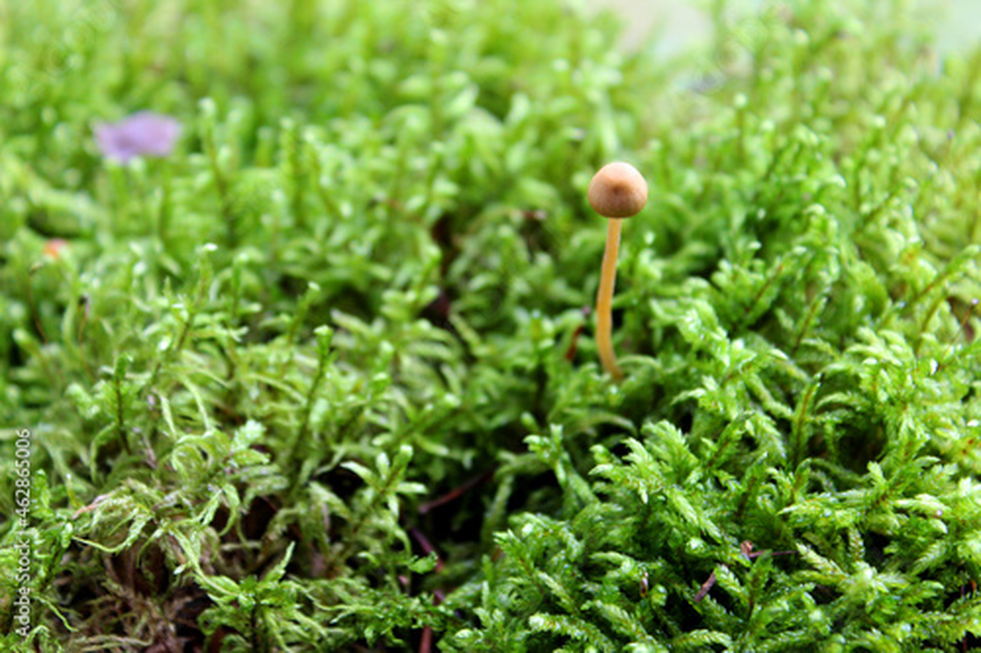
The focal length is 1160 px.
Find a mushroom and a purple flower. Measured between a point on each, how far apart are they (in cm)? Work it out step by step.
Mushroom: at (617, 206), depth ≈ 18.5 cm
Purple flower: at (138, 136), depth ≈ 27.2 cm
Offset across the image ≈ 10.6 cm
Depth offset = 27.2 - 18.5 = 8.7 cm
Straight-line distance = √(offset across the image² + depth offset²) = √(10.6² + 8.7²) = 13.7 cm
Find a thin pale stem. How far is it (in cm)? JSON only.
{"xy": [609, 301], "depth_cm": 20.0}
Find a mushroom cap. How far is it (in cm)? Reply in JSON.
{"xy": [619, 191], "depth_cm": 18.4}
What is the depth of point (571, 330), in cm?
22.2
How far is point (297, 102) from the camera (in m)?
0.293
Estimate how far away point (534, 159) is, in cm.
25.6
